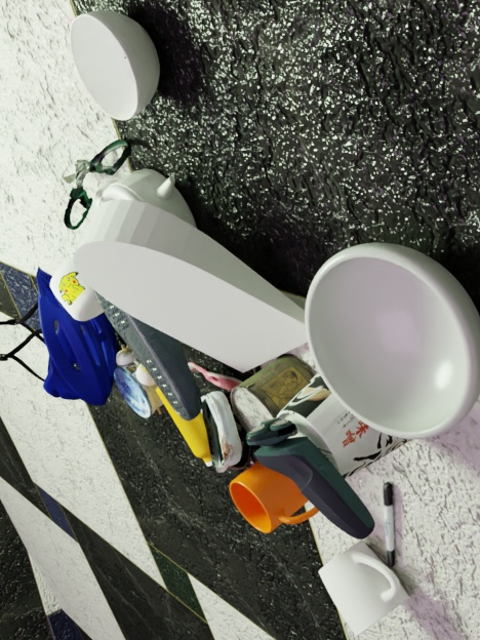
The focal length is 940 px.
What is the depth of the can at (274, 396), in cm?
107.9
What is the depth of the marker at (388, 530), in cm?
109.6
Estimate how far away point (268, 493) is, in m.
1.120
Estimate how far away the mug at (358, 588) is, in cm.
114.4
